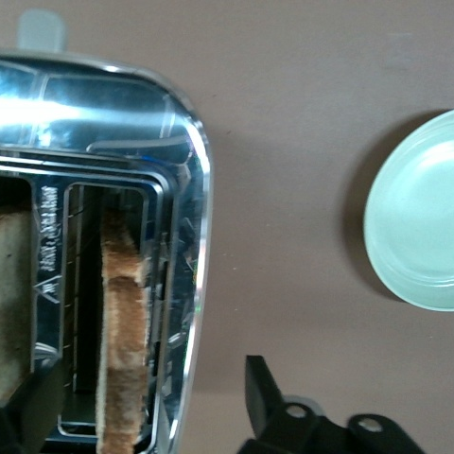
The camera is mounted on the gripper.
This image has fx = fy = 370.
(1) Does moving the toast slice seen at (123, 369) to where the plate seen at (422, 203) is mean moving it farther from the camera or closer to the camera?
Solution: farther
(2) Imagine sliding the toaster seen at (66, 136) to where the plate seen at (422, 203) is: how far left/right, up/down and forward/back does it go, by the camera's axes? [centimeters]
Solution: 28.8 right, 1.5 down, 19.4 forward
(3) Moving the toast slice toward the plate seen at (422, 203): is that a move to the left or to the right in this view?
Solution: right
(4) To land on the toaster, should the toast slice move up or down on screen?
Solution: up
